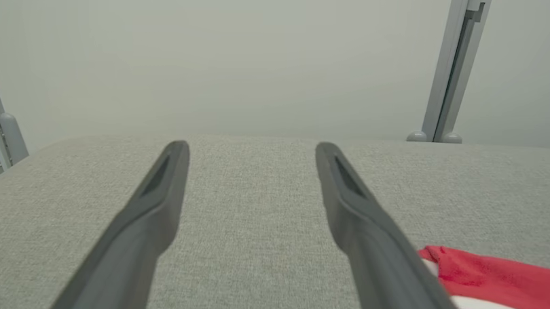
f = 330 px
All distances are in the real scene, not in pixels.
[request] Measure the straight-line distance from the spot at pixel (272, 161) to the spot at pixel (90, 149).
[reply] 239 millimeters
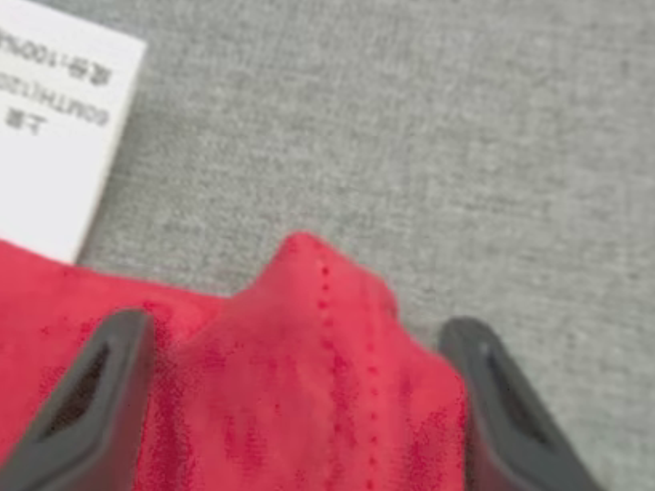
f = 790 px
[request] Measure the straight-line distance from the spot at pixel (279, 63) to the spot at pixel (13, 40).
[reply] 42 millimeters
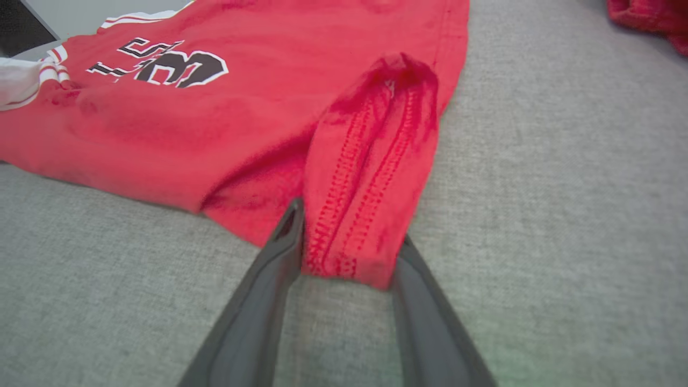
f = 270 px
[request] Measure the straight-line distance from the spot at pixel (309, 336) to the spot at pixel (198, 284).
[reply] 47 millimeters
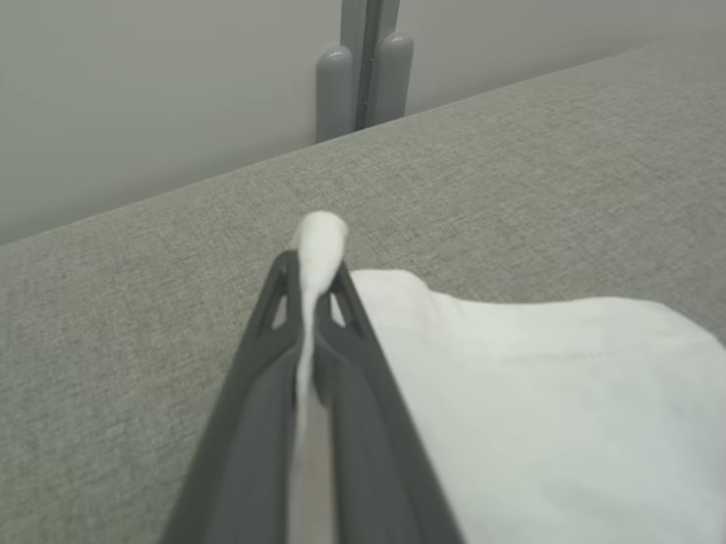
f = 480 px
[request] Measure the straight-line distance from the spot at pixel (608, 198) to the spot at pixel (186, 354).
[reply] 163 millimeters
